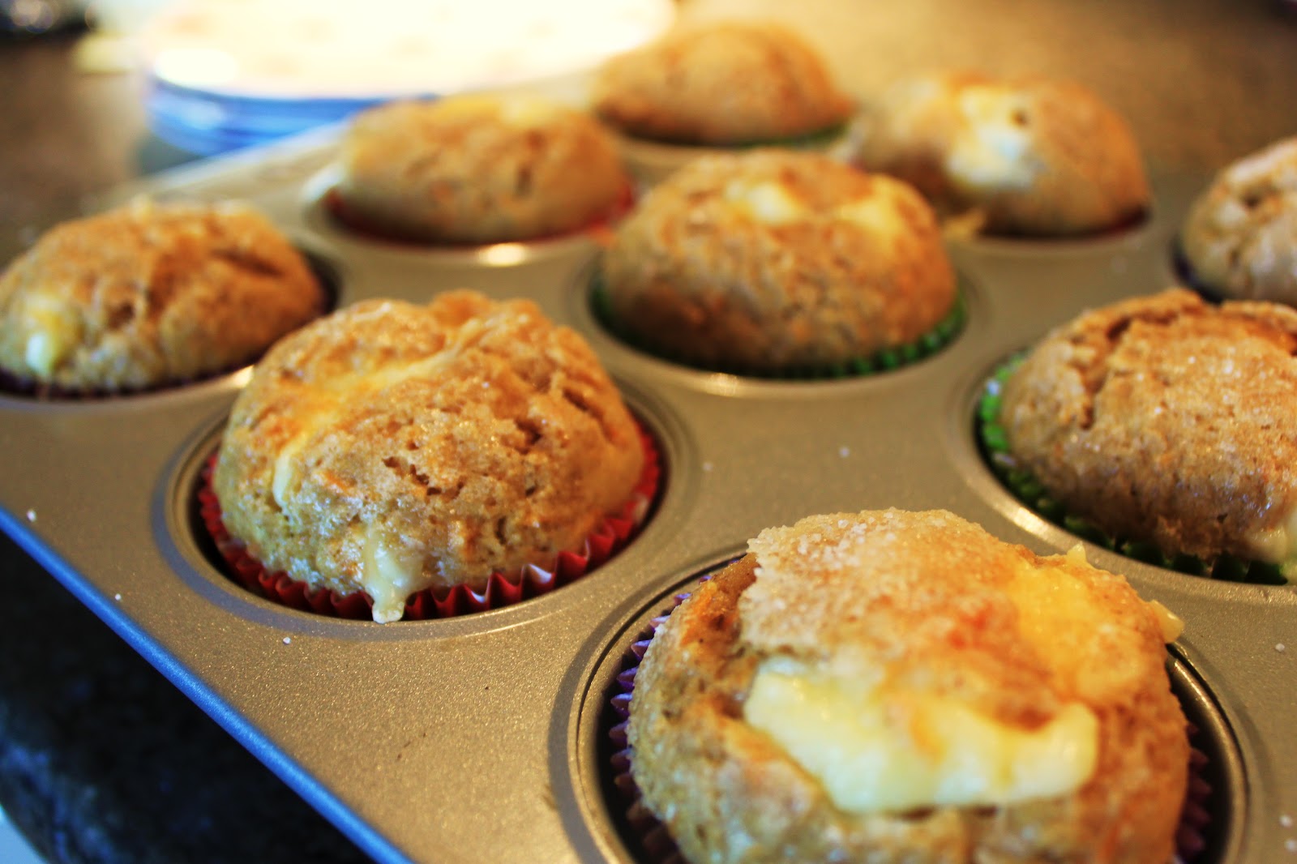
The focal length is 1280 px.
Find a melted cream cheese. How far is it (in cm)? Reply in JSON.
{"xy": [914, 743], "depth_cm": 13.9}
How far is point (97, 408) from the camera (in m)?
0.233
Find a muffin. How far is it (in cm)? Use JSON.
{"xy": [908, 704], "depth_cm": 14.1}
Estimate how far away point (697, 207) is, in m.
0.255
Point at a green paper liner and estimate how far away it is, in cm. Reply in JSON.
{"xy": [795, 373], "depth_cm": 24.5}
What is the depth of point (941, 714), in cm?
14.1
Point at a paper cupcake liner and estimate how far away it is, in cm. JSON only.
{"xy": [434, 596], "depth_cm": 19.0}
